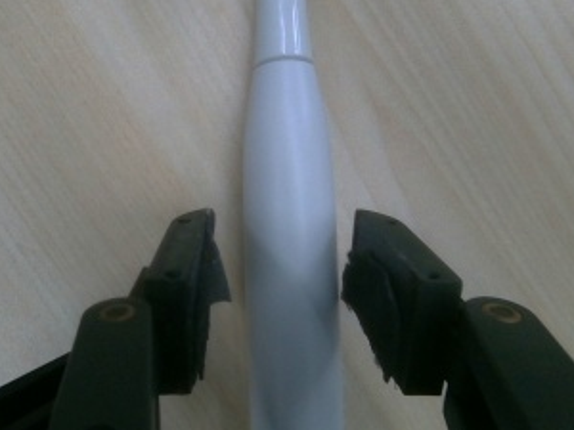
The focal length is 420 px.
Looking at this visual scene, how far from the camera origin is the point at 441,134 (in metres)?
0.139

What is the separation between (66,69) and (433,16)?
0.115 meters

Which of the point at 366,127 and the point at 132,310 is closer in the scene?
the point at 132,310

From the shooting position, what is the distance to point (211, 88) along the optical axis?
12.3 centimetres

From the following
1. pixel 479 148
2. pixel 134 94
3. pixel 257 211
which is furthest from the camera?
pixel 479 148

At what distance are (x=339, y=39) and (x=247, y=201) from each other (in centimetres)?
6.6

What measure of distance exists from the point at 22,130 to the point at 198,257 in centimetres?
7.7

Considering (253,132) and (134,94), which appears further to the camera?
(134,94)

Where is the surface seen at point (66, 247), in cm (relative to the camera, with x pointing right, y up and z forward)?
(-6.5, -1.0, 11.6)

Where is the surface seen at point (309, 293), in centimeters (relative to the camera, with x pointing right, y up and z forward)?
(0.5, -1.8, 9.4)

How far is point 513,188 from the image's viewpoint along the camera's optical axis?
0.145 metres

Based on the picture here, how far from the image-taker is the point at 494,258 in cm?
14.4

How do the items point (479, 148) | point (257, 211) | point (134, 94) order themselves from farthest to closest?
point (479, 148) > point (134, 94) > point (257, 211)

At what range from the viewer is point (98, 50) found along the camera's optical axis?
11.6 centimetres

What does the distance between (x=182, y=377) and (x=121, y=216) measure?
0.064 m

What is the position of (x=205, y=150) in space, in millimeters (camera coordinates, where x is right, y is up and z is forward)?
(-25, 20, 123)

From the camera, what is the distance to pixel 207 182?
4.87 inches

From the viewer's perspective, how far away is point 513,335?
65 mm

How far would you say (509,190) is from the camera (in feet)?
0.473

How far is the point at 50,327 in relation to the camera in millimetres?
115

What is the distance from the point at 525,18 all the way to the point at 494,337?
12.4 centimetres

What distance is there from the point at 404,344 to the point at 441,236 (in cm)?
7.1

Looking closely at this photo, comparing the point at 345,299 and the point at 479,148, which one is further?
the point at 479,148
